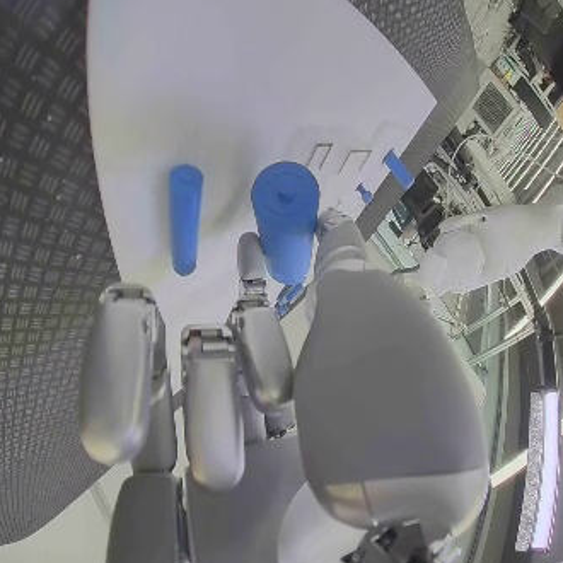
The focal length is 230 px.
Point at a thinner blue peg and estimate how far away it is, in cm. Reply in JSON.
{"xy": [185, 214], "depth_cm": 8.8}
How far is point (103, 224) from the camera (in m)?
0.077
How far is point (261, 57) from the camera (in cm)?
7.5
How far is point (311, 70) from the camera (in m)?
0.097
